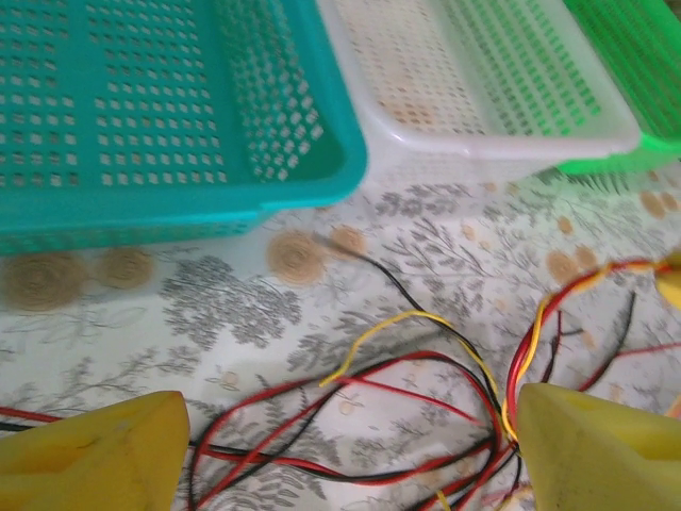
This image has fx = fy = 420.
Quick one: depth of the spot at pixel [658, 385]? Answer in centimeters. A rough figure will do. 37 centimeters
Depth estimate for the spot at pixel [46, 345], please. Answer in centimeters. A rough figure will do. 21 centimeters
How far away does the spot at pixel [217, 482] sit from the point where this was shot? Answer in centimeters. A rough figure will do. 21 centimeters
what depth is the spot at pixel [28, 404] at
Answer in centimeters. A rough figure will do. 20 centimeters
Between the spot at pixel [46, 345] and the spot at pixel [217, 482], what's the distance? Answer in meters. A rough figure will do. 0.11 meters
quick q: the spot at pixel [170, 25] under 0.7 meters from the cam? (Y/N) Y
